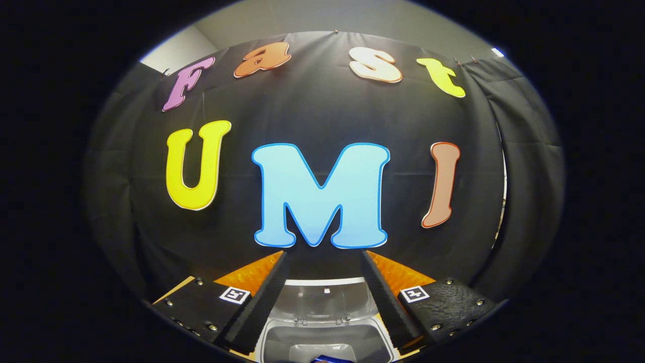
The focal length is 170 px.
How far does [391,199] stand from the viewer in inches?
14.52

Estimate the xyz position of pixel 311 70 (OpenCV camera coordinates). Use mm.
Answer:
(-38, -372, 346)

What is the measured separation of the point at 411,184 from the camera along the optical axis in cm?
36.8

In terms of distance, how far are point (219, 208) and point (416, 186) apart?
0.526 m

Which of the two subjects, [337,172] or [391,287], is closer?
[391,287]

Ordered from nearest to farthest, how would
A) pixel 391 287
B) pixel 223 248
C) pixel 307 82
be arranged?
pixel 391 287
pixel 307 82
pixel 223 248

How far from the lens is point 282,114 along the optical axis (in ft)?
1.158

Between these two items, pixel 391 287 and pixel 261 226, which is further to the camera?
pixel 261 226

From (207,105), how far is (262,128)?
0.258 m

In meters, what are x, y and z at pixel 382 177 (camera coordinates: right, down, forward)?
(0.134, -0.024, 0.359)

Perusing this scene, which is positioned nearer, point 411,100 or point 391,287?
point 391,287

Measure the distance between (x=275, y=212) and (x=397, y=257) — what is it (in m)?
0.375

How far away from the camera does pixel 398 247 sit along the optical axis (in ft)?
1.304

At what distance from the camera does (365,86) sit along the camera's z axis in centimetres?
35.0

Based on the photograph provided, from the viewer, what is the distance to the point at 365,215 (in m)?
0.354

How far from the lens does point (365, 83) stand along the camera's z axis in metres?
0.349

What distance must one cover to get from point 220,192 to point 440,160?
611 millimetres

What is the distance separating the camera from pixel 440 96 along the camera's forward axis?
1.139 ft

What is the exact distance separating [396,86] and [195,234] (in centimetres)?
81.1

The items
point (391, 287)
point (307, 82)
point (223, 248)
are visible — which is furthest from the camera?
point (223, 248)

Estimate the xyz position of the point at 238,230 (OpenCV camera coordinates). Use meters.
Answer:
(-0.231, 0.134, 0.376)

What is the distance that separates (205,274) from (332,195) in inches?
24.49

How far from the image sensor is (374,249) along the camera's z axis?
0.386 meters
